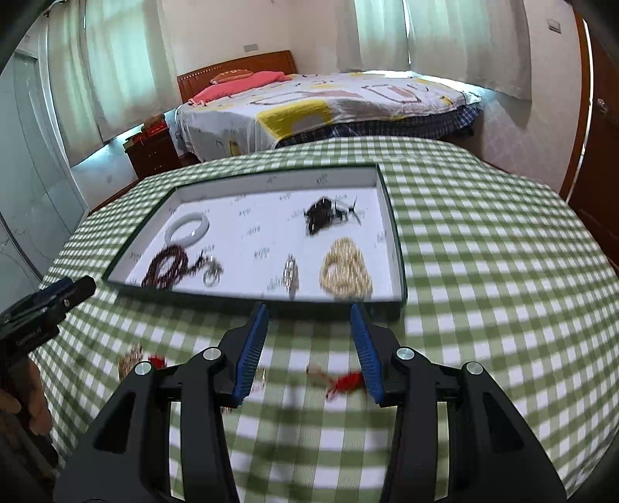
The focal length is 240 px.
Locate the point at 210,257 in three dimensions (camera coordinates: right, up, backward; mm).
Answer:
(-113, -9, -256)

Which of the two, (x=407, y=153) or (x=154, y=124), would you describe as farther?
(x=154, y=124)

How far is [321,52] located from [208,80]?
1203 millimetres

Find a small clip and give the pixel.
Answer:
[290,275]

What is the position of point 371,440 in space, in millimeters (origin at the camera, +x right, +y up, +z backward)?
(40, -122, -113)

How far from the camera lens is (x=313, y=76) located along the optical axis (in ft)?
6.261

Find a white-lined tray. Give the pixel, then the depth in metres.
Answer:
[397,248], 0.186 metres

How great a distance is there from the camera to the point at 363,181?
12.16 inches

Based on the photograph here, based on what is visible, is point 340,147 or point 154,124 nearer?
point 340,147

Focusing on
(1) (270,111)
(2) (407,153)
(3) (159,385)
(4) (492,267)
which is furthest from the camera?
(1) (270,111)

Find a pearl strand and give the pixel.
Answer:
(346, 271)

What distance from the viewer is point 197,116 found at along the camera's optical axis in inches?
43.57

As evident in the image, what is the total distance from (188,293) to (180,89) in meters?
2.552

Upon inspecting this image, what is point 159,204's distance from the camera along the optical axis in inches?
12.56

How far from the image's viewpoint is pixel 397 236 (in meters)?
0.193

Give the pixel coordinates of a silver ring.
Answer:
(212, 272)

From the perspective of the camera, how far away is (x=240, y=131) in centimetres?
63.1

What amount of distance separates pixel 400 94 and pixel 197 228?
3.276ft

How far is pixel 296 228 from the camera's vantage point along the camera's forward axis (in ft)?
0.892

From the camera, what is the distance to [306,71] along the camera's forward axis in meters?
2.158

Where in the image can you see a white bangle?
(188, 228)

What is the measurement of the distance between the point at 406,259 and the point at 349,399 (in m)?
0.140
